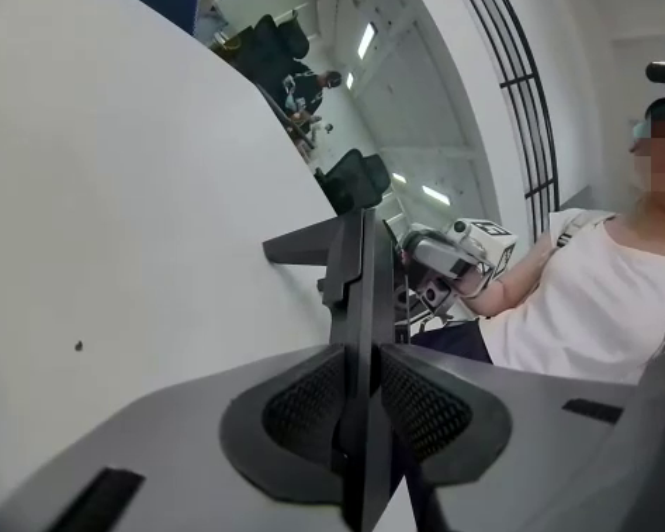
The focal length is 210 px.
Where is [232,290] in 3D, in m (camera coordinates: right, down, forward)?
(-0.067, 0.017, 0.139)

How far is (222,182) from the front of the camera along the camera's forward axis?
0.18 m

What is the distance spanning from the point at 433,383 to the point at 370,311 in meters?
0.05

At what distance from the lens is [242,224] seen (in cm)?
18.7

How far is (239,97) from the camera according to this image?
0.33 m

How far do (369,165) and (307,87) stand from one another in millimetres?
1279

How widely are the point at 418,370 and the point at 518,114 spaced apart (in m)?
3.10

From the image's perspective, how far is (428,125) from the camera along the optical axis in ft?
9.35

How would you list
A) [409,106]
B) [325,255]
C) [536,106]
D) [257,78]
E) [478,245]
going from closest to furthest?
[325,255] < [478,245] < [257,78] < [536,106] < [409,106]

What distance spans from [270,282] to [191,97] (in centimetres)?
22.6

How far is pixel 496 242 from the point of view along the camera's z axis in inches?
9.00

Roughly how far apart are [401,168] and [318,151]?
2163 mm

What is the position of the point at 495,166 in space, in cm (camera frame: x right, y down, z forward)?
(188.0, -113.3, 186.6)

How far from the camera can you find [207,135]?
18.5cm

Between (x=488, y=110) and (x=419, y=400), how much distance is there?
2752mm

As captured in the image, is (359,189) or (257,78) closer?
(257,78)

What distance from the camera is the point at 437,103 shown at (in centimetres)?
225.4

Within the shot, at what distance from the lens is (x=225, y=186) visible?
18.5cm

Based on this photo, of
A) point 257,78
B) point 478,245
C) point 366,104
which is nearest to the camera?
point 478,245

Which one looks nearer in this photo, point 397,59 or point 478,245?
point 478,245

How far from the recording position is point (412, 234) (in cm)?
21.3

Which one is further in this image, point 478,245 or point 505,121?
point 505,121

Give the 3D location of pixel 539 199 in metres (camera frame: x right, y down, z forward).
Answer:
(2.817, -0.862, 2.017)
